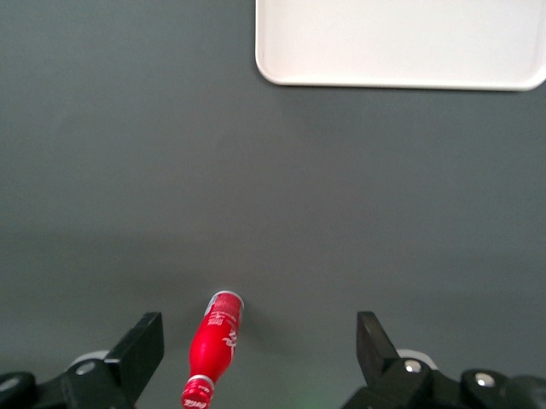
how far left-right is the bottle at pixel (215, 348) relative to the hand
A: left by 0.060 meters
B: right by 0.060 meters

A

Give the along-axis distance from the fingertip plane to the bottle at pixel (215, 348).
A: 0.107 meters
B: 0.032 meters
C: 0.197 meters
D: 0.058 meters

C

In the robot's wrist image, does the tool tip move up or down to aim at the bottle at pixel (215, 348)?
A: down
B: up

A

